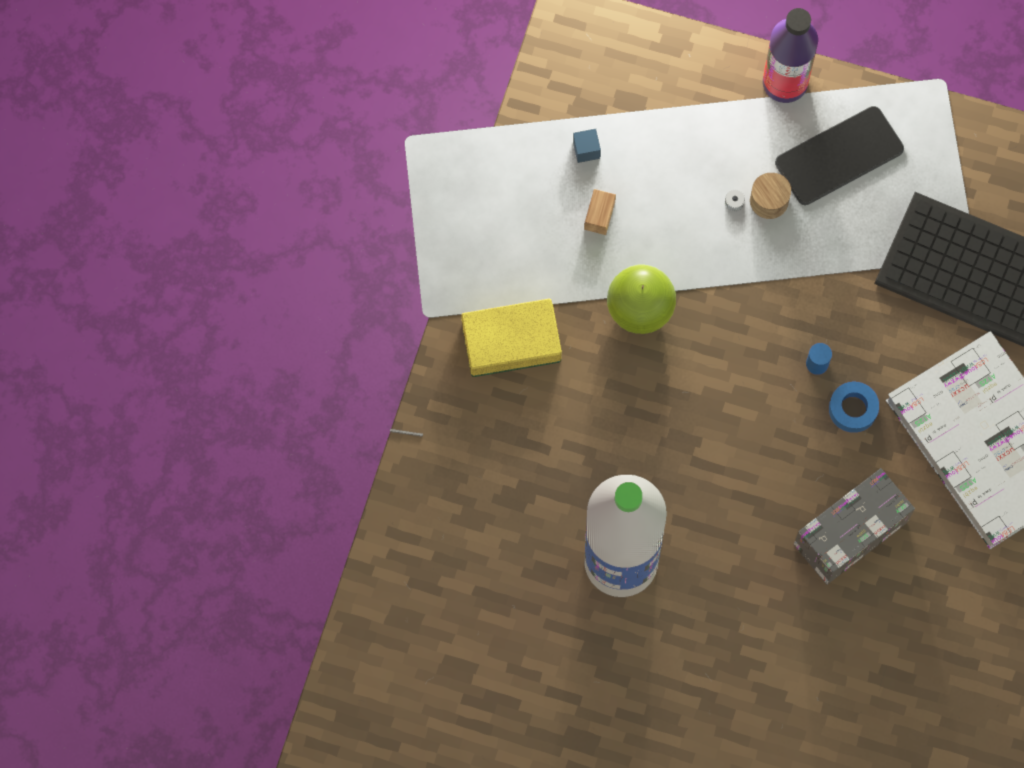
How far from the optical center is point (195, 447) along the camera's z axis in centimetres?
394.3

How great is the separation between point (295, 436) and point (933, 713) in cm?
129.9

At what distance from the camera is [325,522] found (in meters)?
3.905

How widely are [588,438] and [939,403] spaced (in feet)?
1.394

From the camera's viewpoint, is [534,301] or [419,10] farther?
[419,10]

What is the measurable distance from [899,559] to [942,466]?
0.123 metres

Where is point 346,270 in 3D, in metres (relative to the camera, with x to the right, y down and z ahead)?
(-0.261, -0.179, 4.025)

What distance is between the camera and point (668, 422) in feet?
10.179

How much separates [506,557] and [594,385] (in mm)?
240

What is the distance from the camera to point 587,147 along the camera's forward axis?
317.6 centimetres

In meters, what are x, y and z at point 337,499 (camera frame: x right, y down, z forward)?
(-0.267, 0.177, 3.916)

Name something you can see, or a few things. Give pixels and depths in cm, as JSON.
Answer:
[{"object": "cylinder", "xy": [818, 358], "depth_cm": 308.1}, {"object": "block", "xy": [599, 212], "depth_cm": 315.4}]

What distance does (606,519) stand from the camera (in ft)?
9.177

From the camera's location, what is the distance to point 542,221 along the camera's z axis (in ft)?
10.432

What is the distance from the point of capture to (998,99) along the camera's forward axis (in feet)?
13.433

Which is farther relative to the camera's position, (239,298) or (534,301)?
(239,298)

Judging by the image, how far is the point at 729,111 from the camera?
3220mm
